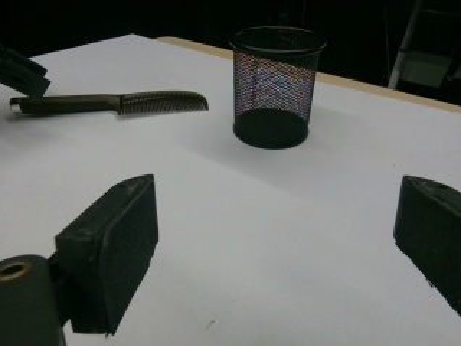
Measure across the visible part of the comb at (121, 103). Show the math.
True span ~ 21.5 cm
Endpoints: (12, 109), (205, 100)
Apparent span = sqrt((205 - 12)**2 + (109 - 100)**2) = 193 px
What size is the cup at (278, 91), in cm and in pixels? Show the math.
True span ~ 12.4 cm
Endpoints: (278, 26), (278, 147)
Apparent span = 147 - 26 = 121 px
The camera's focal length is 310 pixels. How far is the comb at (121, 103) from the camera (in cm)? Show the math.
Depth = focal length * true span / apparent span = 310 * 21.5 / 193 = 34.5 cm
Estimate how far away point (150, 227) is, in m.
0.09
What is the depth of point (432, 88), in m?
1.53
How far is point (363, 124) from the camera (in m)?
0.36
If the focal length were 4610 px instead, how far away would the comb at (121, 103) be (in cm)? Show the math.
Depth = focal length * true span / apparent span = 4610 * 21.5 / 193 = 513.5 cm
